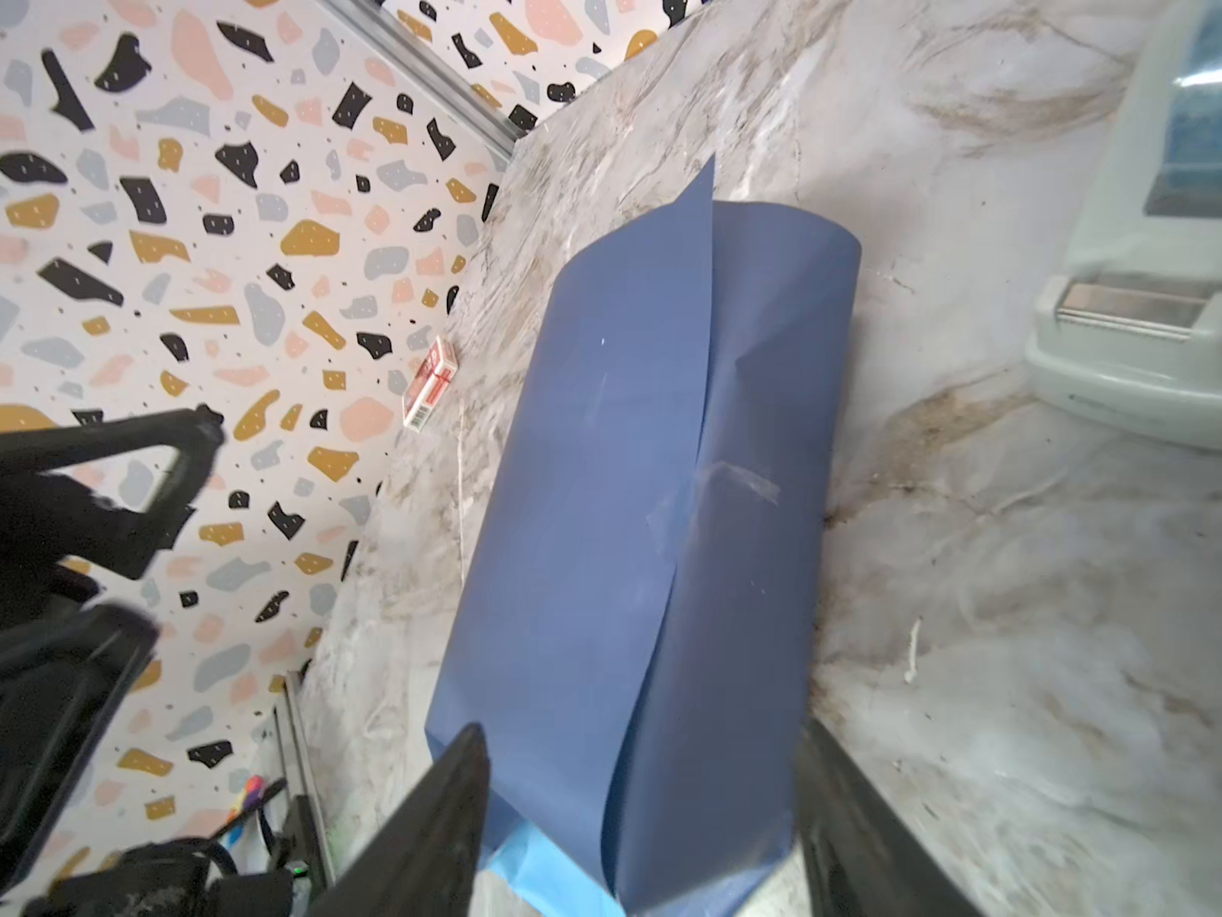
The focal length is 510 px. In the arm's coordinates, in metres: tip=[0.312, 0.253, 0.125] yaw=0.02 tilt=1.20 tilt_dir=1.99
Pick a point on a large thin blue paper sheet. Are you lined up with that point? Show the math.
Large thin blue paper sheet: pixel (629, 651)
Going straight down, the gripper lands at: (882, 766)
Gap right in the picture ≈ -0.031 m
Gap up in the picture ≈ 0.026 m
Picture right, in the arm's axes = (cos(yaw), sin(yaw)) = (cos(0.02), sin(0.02)) = (1.000, 0.020)
Picture up, in the arm's axes = (-sin(yaw), cos(yaw)) = (-0.020, 1.000)
Move = gap right × picture right + gap up × picture up = -0.031 × (1.000, 0.020) + 0.026 × (-0.020, 1.000) = (-0.032, 0.025) m
New position = tip + move = (0.312, 0.253) + (-0.032, 0.025) = (0.280, 0.278) m
Distance to move = √((-0.032)² + 0.025²) = 0.041 m
Lined up (within 0.02 m)? 0.041 ≥ 0.02, so no
